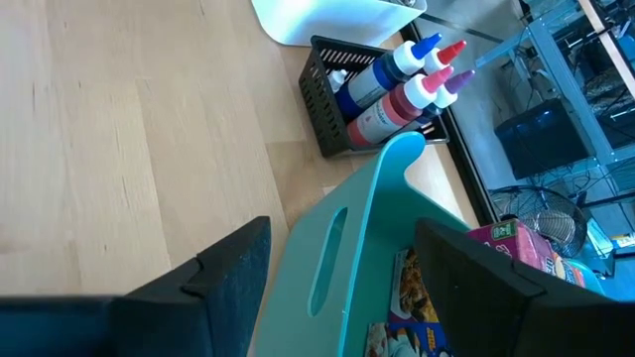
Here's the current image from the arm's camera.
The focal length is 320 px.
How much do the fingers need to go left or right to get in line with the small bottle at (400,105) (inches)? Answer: right by 2.5 in
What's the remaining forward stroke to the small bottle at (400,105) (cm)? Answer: 19.4 cm
